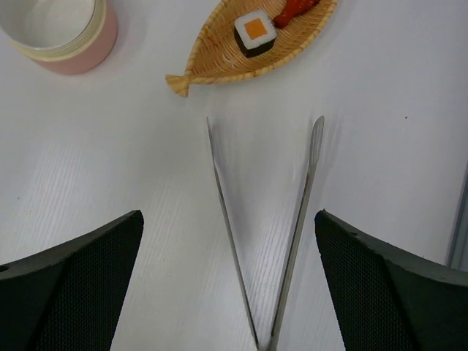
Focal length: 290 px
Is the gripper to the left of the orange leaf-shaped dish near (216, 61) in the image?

No

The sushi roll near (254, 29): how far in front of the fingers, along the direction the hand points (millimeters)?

256 millimeters

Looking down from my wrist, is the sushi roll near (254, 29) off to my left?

No

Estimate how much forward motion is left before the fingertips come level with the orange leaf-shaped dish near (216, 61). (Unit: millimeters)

236 millimeters

